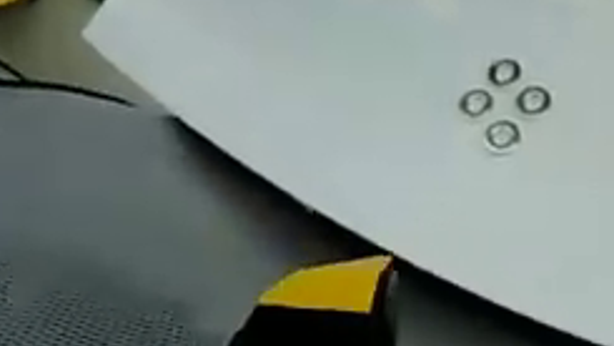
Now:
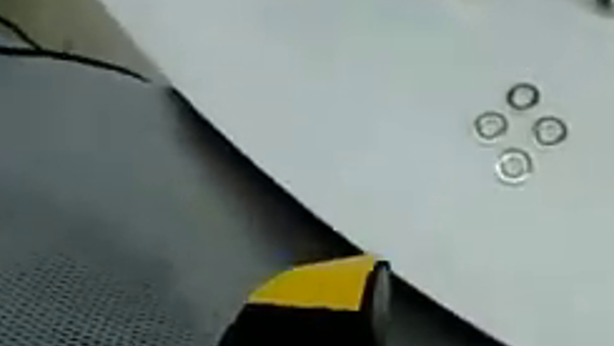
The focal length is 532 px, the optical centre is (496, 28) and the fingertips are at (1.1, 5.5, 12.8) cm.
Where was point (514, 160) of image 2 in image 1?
[502, 132]
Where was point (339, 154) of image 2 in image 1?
[333, 150]
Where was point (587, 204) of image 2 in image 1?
[576, 166]
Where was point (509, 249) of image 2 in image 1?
[505, 217]
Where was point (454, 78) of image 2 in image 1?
[435, 66]
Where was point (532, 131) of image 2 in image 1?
[516, 103]
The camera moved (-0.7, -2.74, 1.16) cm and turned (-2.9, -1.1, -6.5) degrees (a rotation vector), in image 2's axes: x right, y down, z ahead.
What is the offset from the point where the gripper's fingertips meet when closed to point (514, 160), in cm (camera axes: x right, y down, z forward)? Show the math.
In image 1: (502, 132)
Lens distortion: small
Without the rotation = (502, 132) rotated by (2.9, 1.1, 6.5) degrees = (502, 105)
Disparity in y = 105 - 160 = -55 px
Pixels from centre = 105 - 28 = 77 px
Depth = (focal length * move down - pixels from centre * move ahead) / disparity = (532 * (-2.74) - 77 * 1.16) / (-55) = (-1457.68 - 89.32) / (-55) = -1547 / (-55) = 28.1 cm
Right of the camera: about 1.0 cm
Down from the camera: about 7.2 cm
From the fingertips = (right, down, depth) - fingertips = (1.0, 7.2, 28.1) - (1.1, 5.5, 12.8) = (-0.1, 1.7, 15.3) cm
Between the fingers? no
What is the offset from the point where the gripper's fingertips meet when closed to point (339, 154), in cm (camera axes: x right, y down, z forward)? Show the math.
In image 1: (333, 150)
Lens distortion: small
Without the rotation = (333, 150) rotated by (2.9, 1.1, 6.5) degrees = (335, 103)
Disparity in y = 103 - 154 = -51 px
Pixels from centre = 103 - 28 = 75 px
Depth = (focal length * move down - pixels from centre * move ahead) / disparity = (532 * (-2.74) - 75 * 1.16) / (-51) = (-1457.68 - 87) / (-51) = -1544.68 / (-51) = 30.3 cm
Right of the camera: about -9.4 cm
Down from the camera: about 7.6 cm
From the fingertips = (right, down, depth) - fingertips = (-9.4, 7.6, 30.3) - (1.1, 5.5, 12.8) = (-10.5, 2.1, 17.5) cm
Between the fingers? no
